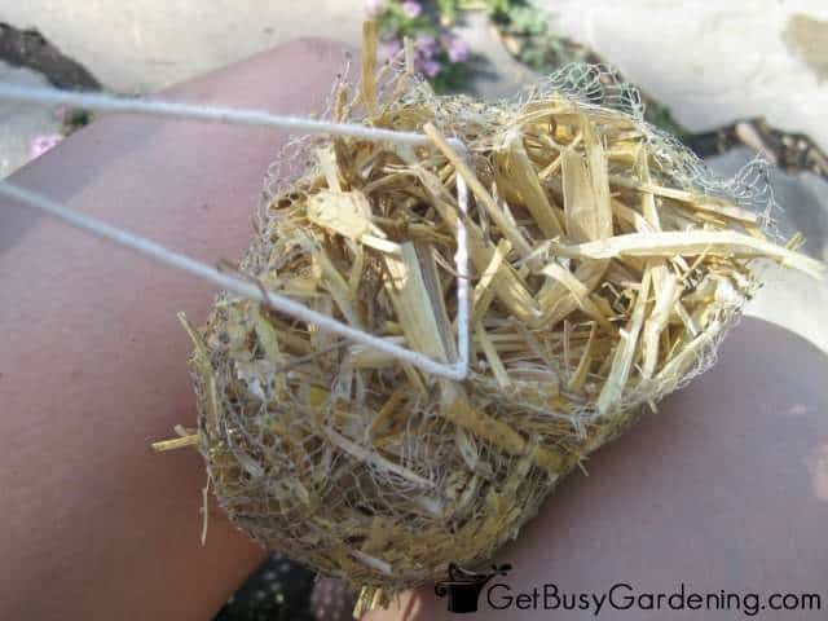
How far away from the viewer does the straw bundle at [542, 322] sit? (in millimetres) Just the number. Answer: 281
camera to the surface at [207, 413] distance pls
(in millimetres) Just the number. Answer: 282
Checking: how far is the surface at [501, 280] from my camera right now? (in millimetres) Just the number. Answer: 279
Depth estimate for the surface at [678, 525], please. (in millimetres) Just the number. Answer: 303
